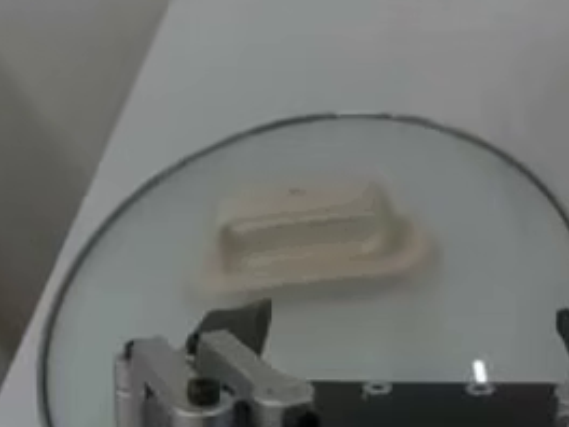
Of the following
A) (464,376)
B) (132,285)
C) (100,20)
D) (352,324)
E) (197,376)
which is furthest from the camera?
(100,20)

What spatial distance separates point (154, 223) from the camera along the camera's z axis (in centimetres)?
42.9

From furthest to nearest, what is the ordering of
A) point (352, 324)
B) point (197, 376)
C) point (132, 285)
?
1. point (132, 285)
2. point (352, 324)
3. point (197, 376)

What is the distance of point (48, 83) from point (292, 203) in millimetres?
517

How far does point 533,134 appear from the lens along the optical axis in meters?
0.433

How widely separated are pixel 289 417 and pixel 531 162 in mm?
310

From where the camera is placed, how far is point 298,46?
21.57 inches

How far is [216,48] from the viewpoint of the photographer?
22.22 inches

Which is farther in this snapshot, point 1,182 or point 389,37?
point 1,182

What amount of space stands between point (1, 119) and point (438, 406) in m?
0.745

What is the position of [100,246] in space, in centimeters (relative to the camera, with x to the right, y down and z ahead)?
(-10.3, 1.8, 42.5)

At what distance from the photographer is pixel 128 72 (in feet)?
2.475

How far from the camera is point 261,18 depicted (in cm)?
58.7

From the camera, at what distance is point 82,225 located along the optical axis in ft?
1.444

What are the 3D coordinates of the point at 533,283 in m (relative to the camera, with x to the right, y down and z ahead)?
(0.127, 0.036, 0.352)

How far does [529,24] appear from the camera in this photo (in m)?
0.519

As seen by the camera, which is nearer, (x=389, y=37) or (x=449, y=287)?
(x=449, y=287)

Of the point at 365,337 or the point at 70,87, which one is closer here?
the point at 365,337

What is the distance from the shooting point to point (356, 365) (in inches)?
13.43

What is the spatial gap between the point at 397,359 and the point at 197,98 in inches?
10.36

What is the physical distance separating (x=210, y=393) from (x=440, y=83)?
0.374 meters

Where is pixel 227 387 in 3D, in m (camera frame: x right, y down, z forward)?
(-0.012, 0.038, 0.165)

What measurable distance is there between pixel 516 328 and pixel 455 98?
190 millimetres
